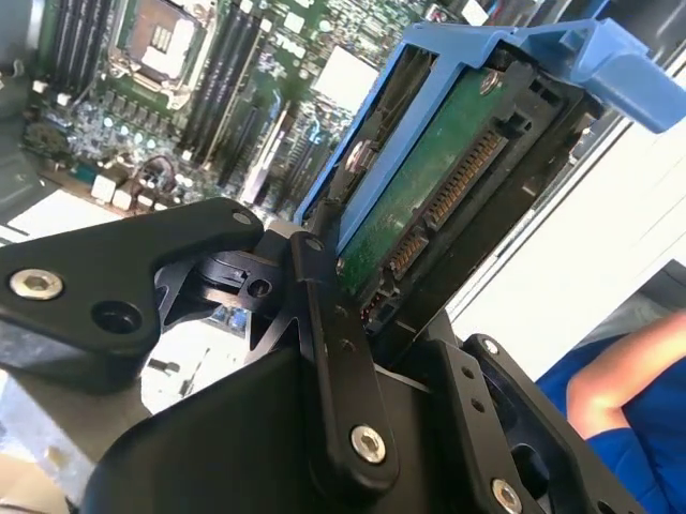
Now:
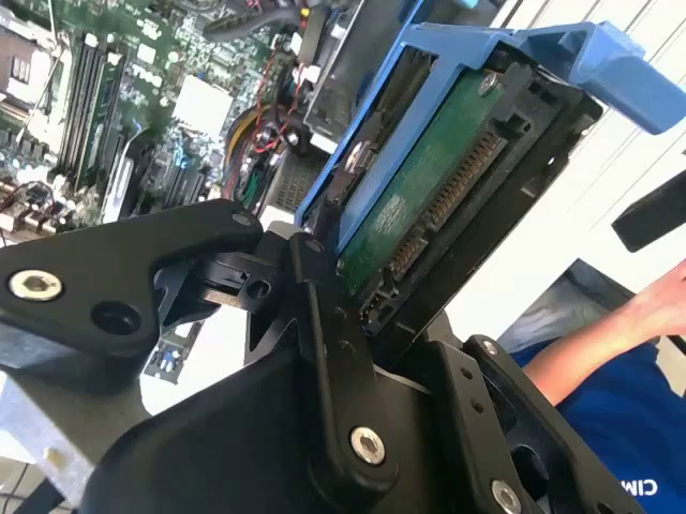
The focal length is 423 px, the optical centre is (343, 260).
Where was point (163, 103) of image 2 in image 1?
[302, 75]
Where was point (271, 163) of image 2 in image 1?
hidden
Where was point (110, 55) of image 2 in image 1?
[265, 21]
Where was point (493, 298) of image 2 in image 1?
[596, 287]
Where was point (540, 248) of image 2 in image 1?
[651, 236]
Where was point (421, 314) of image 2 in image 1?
on the gripper
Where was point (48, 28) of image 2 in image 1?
out of view
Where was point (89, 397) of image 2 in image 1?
on the gripper
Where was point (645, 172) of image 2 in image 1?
out of view
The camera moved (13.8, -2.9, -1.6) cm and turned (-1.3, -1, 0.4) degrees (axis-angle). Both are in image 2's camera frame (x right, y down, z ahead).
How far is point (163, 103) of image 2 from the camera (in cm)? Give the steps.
Same point in image 1: (302, 75)
Lens distortion: small
Corrected for the turn = (302, 75) rotated by (1.3, 1, -0.4) degrees = (308, 64)
Shift in x = 308 - 163 = 145 px
Pixels from centre = 308 - 343 = -35 px
Depth = (focal length · move right - pixels from centre · move ahead) / shift = (423 · 13.8 - (-35) · (-1.6)) / 145 = (5837.4 - 56) / 145 = 5781.4 / 145 = 39.9 cm
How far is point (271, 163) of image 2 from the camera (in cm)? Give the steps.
Same point in image 1: hidden, so can't triangulate
Depth ≈ 42.6 cm
